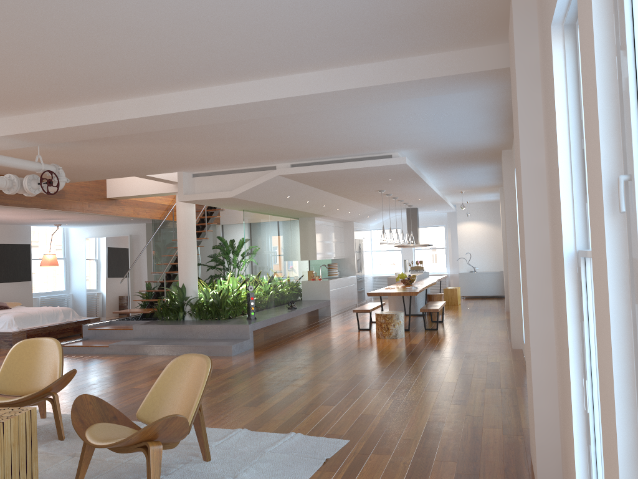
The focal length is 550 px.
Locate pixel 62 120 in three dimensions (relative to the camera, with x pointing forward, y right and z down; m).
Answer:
(5.03, -2.33, -1.08)

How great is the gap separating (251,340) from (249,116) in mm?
4423

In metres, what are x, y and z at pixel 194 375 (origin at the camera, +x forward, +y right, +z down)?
(3.63, -0.82, 0.89)

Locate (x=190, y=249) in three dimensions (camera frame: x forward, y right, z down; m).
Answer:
(9.52, -2.22, 0.18)

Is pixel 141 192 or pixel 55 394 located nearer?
pixel 55 394

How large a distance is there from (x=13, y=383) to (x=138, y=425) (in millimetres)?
1133

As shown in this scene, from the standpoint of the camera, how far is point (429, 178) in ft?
33.4

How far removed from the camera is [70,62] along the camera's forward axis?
3.88 m

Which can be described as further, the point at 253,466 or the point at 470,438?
the point at 470,438

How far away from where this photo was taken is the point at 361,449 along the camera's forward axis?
12.7ft

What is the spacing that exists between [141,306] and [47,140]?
569 centimetres

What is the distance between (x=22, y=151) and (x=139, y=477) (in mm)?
4427

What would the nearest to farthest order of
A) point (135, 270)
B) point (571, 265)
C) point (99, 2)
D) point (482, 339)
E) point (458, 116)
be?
point (571, 265)
point (99, 2)
point (458, 116)
point (482, 339)
point (135, 270)

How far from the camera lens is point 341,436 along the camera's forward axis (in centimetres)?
417

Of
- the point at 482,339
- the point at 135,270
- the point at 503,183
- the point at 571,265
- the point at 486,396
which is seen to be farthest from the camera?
the point at 135,270

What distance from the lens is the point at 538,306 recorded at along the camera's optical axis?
3.00 meters

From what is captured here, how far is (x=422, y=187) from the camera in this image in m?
9.95

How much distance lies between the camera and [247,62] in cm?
403

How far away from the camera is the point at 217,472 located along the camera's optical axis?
3534mm

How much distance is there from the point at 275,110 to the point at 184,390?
7.96ft

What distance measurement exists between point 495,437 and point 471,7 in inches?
115

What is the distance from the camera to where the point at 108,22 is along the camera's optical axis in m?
3.27

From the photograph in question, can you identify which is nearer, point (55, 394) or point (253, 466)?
point (253, 466)
